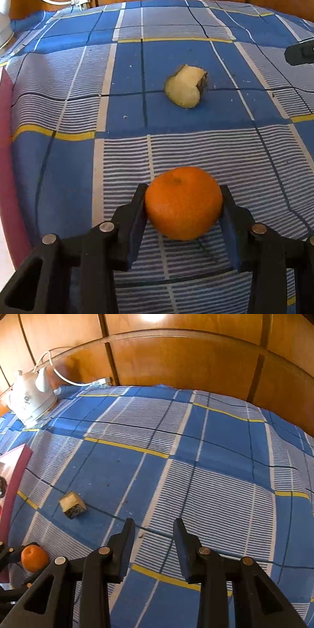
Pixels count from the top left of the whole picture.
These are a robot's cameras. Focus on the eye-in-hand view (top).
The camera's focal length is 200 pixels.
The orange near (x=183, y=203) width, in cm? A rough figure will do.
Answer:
4 centimetres, roughly.
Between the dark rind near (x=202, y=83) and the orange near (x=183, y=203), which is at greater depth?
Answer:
I'd go with the dark rind.
